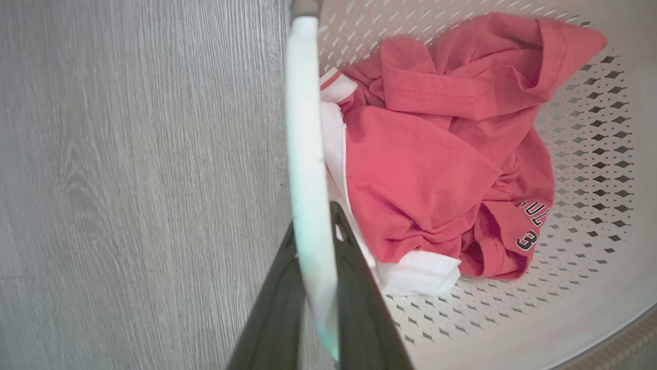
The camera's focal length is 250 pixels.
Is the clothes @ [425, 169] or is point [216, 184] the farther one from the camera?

point [216, 184]

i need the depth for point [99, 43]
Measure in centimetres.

~23.6 centimetres

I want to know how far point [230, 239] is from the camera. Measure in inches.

~11.1 inches

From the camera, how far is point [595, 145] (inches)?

~8.5 inches

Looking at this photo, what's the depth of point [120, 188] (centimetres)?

~25.1 centimetres

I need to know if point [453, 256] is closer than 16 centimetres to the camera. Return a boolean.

false

